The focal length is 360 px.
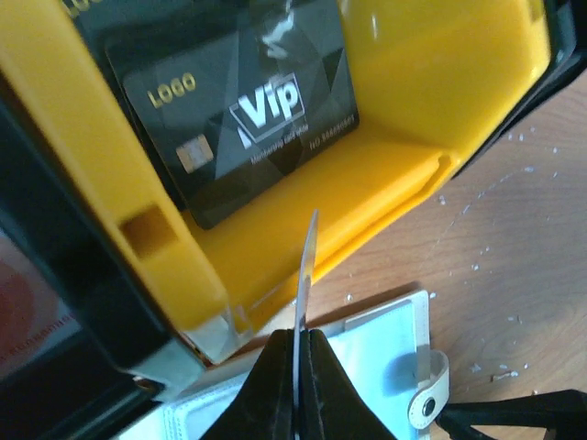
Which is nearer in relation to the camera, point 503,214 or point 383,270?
point 383,270

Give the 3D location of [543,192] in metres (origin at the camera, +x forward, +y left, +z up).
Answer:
(0.256, -0.183, 0.021)

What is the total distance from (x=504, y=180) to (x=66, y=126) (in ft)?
0.815

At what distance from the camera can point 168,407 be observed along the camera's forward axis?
133 mm

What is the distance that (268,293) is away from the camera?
110 millimetres

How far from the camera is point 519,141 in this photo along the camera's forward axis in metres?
0.235

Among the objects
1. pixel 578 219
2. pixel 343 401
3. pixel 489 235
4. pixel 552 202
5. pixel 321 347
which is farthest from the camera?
pixel 578 219

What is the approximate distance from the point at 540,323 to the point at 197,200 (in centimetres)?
28.3

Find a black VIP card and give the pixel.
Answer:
(243, 111)

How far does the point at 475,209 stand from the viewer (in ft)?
0.721

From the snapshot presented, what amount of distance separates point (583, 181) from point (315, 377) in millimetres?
321

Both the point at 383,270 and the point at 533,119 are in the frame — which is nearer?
the point at 383,270

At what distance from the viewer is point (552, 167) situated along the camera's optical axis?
25.8cm

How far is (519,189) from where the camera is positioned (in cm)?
24.1

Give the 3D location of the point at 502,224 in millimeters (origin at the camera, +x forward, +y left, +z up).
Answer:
(236, -140, -2)

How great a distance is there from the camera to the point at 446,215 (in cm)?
20.8

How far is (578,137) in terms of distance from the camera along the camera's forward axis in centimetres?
27.2
